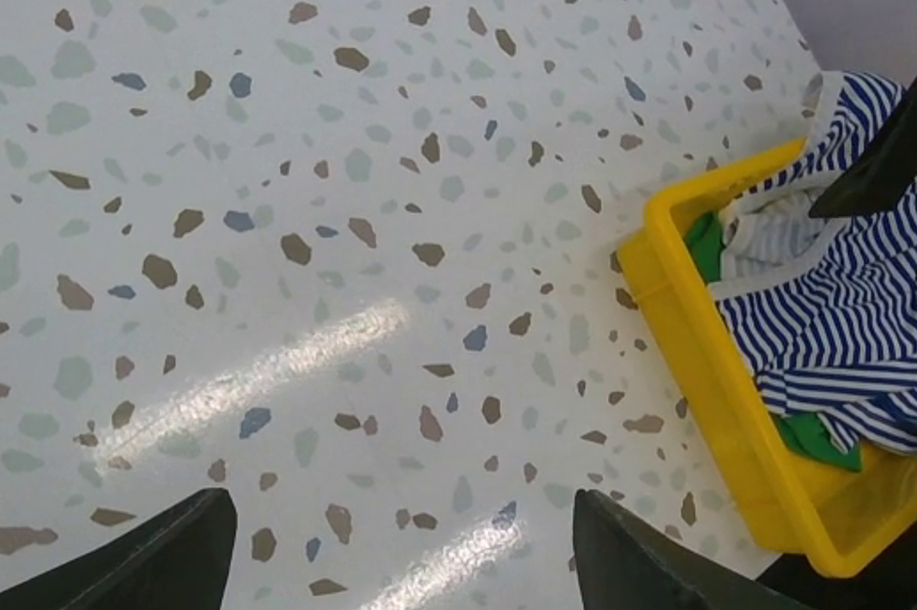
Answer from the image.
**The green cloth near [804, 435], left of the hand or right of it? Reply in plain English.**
From the hand's current position, the green cloth near [804, 435] is to the right.

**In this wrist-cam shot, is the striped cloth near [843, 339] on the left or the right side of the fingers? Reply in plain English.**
The lateral correction needed for the striped cloth near [843, 339] is to the right.

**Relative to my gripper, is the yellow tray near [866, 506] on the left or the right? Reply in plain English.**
Relative to my fingers, the yellow tray is on my right.

